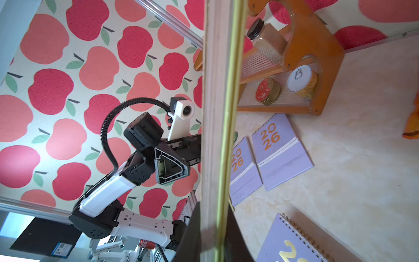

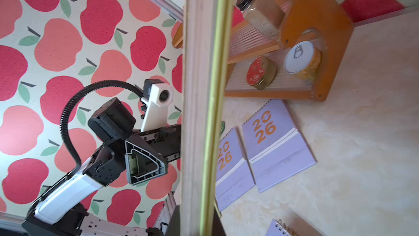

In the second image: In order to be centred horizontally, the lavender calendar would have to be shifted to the left.
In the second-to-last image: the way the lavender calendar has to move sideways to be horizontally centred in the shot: left.
